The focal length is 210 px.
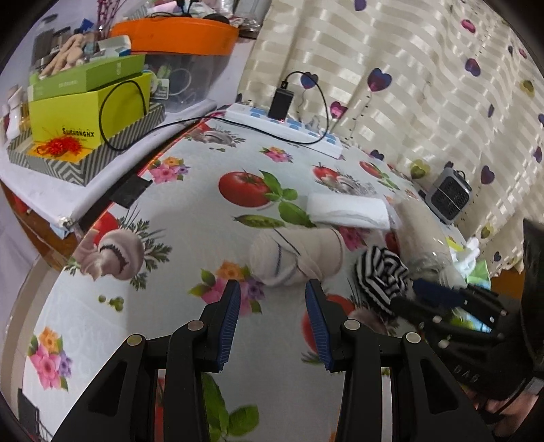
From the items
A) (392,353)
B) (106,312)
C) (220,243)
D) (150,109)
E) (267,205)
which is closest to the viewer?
(392,353)

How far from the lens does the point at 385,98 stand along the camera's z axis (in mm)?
381

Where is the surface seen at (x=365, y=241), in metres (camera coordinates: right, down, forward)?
(0.126, 0.014, 0.261)

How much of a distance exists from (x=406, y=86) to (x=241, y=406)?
0.631m

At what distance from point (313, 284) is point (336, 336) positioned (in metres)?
0.042

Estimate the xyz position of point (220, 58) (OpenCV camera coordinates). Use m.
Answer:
(-0.132, -0.446, 0.392)

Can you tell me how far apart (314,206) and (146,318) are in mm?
204

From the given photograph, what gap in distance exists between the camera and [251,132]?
0.378m

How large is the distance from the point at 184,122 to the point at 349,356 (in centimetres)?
41.8

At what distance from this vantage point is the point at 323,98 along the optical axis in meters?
0.435

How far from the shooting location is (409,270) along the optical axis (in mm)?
227

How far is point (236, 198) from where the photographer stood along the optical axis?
0.783 feet

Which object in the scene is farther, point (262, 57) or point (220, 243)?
point (262, 57)

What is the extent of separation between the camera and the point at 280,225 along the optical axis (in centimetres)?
23.1

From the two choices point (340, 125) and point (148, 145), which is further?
point (340, 125)

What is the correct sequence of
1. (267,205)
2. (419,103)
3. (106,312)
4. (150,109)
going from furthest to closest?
(419,103), (150,109), (267,205), (106,312)

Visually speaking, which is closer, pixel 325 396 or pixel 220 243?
pixel 325 396

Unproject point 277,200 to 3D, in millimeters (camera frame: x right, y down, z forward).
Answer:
(8, -37, 258)

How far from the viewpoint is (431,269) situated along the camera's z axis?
21.2cm

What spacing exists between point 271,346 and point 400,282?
0.157 metres

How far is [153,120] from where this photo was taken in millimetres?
290

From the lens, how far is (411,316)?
129 millimetres

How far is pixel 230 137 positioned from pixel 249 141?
34 mm
